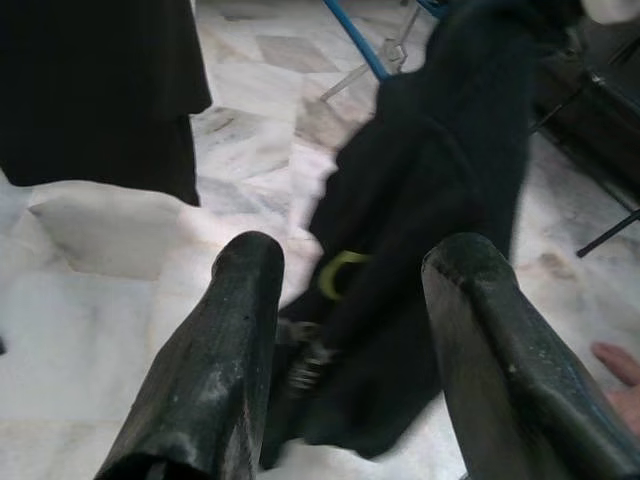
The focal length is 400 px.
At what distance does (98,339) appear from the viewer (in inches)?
31.40

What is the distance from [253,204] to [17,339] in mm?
608

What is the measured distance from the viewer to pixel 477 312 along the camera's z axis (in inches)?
2.82

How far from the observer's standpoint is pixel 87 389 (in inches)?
29.11

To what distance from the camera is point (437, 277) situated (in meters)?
0.10

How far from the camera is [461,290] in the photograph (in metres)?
0.08

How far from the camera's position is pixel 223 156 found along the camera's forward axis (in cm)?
119.8

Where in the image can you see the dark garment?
(420, 250)

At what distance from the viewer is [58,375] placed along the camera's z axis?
0.74 meters

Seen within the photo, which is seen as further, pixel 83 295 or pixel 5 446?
pixel 83 295

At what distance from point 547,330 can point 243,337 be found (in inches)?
1.92

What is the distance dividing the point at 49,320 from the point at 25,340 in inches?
2.06

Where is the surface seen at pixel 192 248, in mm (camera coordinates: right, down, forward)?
(-315, 20, 968)

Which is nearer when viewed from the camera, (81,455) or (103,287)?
(81,455)

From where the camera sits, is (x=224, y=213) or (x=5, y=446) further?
(x=224, y=213)

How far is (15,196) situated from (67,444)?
60.6 cm

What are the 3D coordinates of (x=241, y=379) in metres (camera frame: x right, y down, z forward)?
(-0.012, 0.020, 0.057)

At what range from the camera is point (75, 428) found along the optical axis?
69.5 centimetres
